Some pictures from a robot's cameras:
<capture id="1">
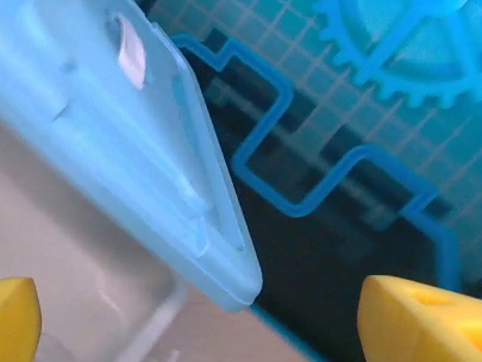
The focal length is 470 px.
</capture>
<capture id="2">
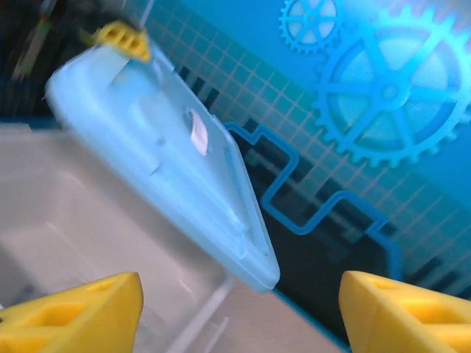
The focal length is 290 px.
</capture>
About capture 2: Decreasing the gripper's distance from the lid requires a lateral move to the left.
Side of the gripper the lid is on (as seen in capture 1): left
